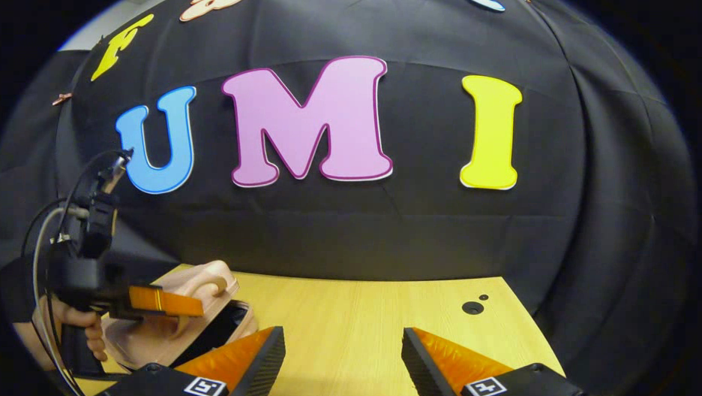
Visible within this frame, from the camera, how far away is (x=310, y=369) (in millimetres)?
329

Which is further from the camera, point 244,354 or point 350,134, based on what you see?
point 350,134

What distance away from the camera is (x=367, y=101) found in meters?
0.47

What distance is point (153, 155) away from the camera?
51.1 cm

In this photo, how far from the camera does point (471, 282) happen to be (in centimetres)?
59.1

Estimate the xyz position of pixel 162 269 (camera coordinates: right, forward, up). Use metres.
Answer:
(-0.703, 0.652, -0.275)

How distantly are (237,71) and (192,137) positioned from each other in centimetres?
22.1

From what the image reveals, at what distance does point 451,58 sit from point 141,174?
91.2 cm

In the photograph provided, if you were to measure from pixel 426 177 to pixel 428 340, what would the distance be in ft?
1.47

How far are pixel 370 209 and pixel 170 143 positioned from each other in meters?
0.57

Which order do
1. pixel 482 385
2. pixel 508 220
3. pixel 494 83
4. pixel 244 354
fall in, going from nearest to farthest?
1. pixel 482 385
2. pixel 244 354
3. pixel 494 83
4. pixel 508 220

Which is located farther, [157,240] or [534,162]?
[157,240]

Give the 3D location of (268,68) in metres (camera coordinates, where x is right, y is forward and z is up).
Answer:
(-0.181, 0.460, 0.347)

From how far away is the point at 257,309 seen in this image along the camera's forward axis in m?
0.51

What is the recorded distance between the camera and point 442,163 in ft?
1.65

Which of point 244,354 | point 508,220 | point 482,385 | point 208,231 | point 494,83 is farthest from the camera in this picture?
point 208,231

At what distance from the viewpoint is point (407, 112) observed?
0.48 metres

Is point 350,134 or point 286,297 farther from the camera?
point 286,297

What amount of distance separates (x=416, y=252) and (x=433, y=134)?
1.083 feet

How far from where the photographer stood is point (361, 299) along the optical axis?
0.56 m

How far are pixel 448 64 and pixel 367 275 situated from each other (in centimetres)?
65.2

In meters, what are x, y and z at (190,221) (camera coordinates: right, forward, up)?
(-0.476, 0.594, -0.064)

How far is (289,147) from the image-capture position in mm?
506
